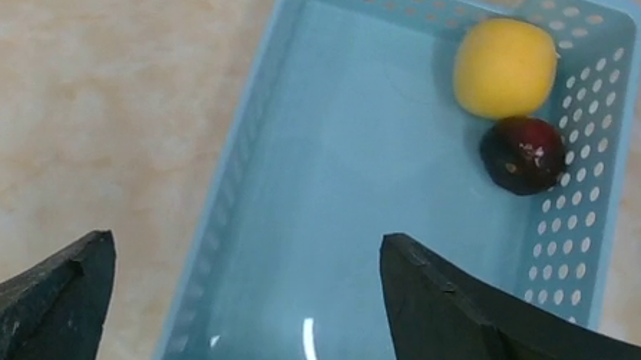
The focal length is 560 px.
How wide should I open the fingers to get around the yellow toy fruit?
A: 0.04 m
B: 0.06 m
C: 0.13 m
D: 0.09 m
B
